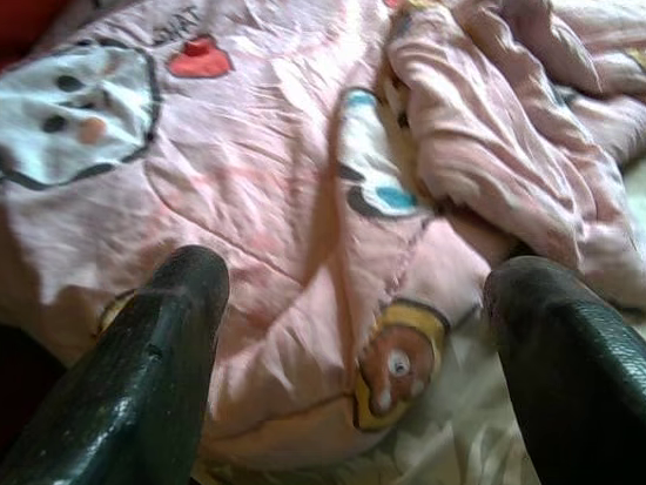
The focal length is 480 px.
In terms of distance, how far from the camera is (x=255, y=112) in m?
0.42

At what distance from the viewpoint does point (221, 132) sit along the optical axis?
1.335 feet

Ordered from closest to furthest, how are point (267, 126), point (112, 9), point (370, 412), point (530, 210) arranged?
point (370, 412)
point (530, 210)
point (267, 126)
point (112, 9)

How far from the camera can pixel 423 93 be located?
0.34 meters

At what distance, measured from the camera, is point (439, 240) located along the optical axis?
0.922 ft

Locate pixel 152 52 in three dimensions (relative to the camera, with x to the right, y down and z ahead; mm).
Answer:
(-169, -187, 464)

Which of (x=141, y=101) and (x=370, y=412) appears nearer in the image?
(x=370, y=412)

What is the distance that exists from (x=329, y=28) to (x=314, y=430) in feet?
1.40

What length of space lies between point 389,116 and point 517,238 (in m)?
0.14

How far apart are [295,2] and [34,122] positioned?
0.30 m

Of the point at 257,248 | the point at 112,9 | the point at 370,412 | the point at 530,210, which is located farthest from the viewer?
the point at 112,9

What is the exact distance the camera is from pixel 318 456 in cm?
26.9

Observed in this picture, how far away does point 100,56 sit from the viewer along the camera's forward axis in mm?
455

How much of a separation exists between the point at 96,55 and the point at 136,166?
15.7 cm

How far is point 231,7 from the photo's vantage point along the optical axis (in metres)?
0.50

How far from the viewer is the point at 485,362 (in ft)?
0.96

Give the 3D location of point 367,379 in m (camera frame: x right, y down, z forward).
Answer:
(0.023, 0.073, 0.247)

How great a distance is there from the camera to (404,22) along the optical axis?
42.3 cm

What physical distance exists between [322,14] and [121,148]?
0.28 meters

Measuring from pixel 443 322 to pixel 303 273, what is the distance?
101 millimetres

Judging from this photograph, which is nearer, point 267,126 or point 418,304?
point 418,304

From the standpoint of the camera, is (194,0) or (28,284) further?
(194,0)

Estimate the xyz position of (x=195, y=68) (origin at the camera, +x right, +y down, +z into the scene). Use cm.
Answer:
(-12.5, -17.0, 46.0)
